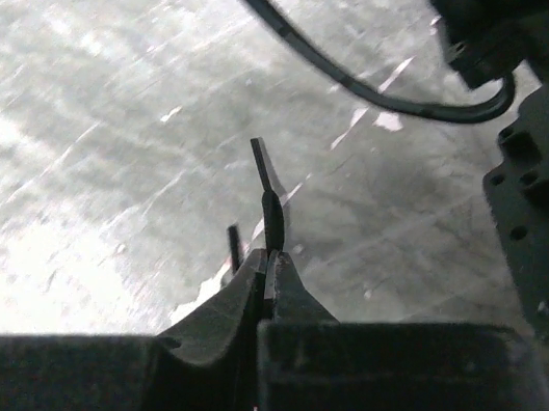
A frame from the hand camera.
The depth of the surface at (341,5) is 6in.
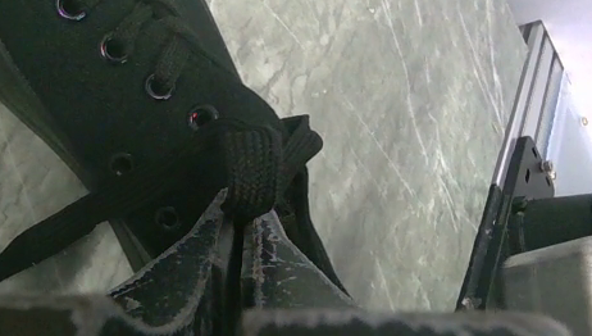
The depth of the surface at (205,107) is 6in.
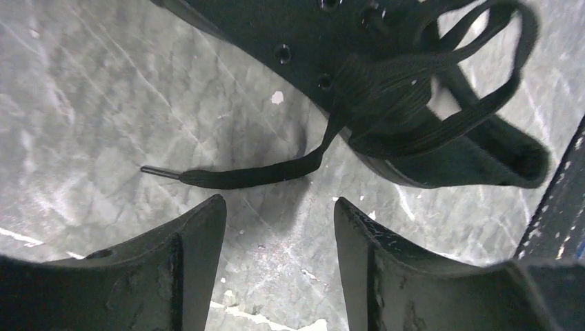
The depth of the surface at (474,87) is 8in.
